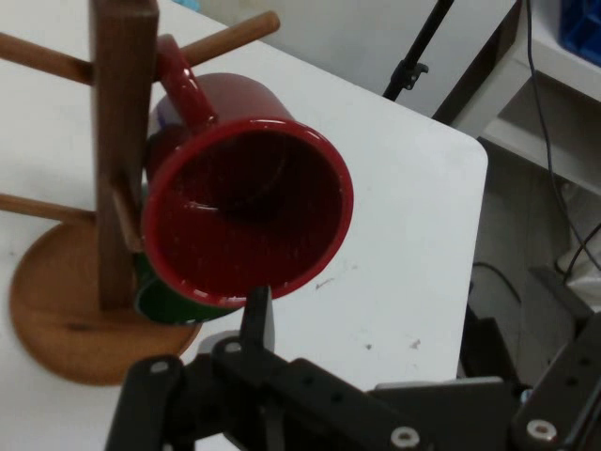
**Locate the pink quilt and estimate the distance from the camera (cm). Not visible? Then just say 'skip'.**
skip

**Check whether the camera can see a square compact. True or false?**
false

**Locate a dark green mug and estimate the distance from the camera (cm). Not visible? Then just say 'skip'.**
(174, 304), 41.8 cm

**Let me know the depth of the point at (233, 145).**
Close to 32.8 cm.

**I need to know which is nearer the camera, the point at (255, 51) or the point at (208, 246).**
The point at (208, 246) is nearer.

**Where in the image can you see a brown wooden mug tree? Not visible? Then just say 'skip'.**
(122, 141)

